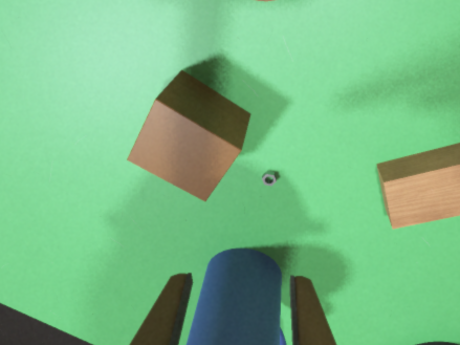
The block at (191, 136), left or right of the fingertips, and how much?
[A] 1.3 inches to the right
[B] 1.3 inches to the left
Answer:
B
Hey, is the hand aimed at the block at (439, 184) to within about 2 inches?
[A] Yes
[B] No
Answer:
B
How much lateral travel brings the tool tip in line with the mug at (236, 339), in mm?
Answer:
11 millimetres to the left.
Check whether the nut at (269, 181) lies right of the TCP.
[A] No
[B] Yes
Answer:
B
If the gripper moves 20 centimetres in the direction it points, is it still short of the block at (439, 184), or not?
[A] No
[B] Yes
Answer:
A
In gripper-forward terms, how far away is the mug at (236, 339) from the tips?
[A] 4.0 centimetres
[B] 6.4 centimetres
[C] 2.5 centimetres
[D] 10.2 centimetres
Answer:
A
